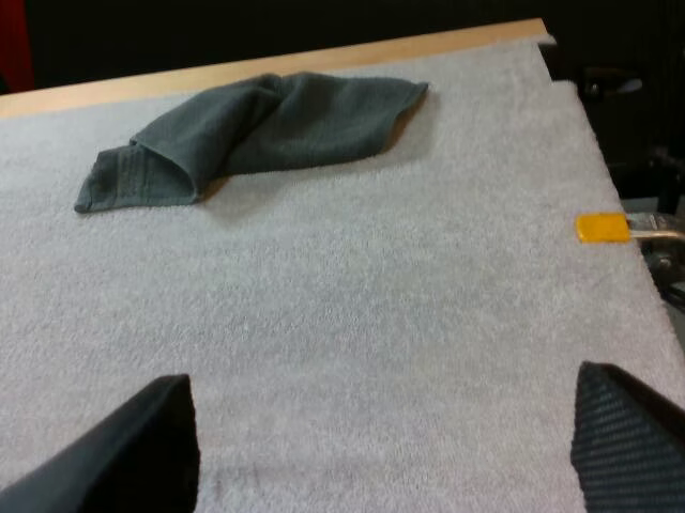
Q1. Can u tell how long the cloth located at [303, 120] is
Use mm. Leave out the unit.
A1. 321

Q2. How far is the cloth located at [303, 120] from where the picture was taken, in mm? Leave out the unit.
A2. 596

